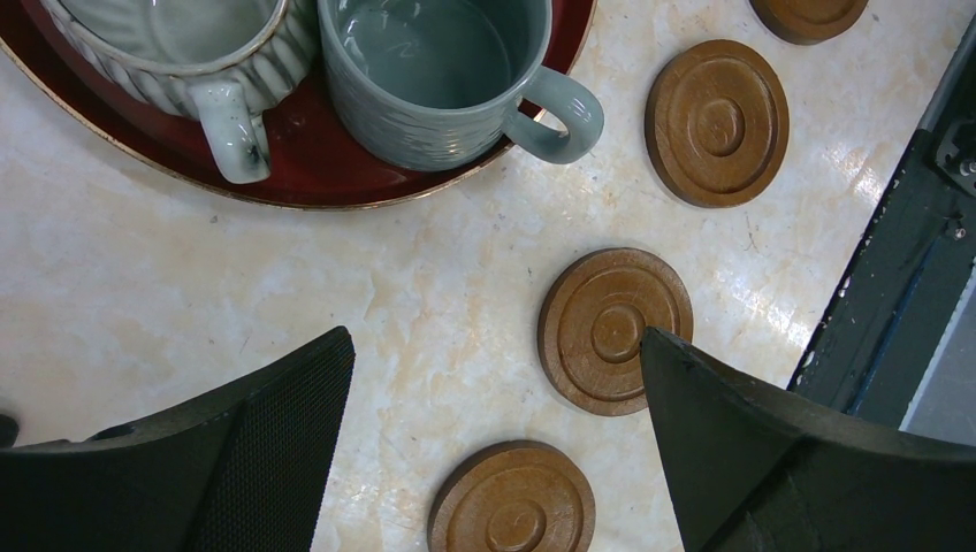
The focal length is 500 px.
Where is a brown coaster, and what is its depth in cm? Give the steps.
Pixel: (716, 120)
Edge pixels: (717, 40), (717, 206)
Apparent span = 206 - 40 = 166 px
Physical span: about 10.7 cm
Distance = focal length * physical span / apparent span = 500 * 10.7 / 166 = 32.2 cm
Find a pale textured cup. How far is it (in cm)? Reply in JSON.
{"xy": [208, 79], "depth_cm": 18.4}
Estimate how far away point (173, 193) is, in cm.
24.9
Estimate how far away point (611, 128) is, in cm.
31.7
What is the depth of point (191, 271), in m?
0.255
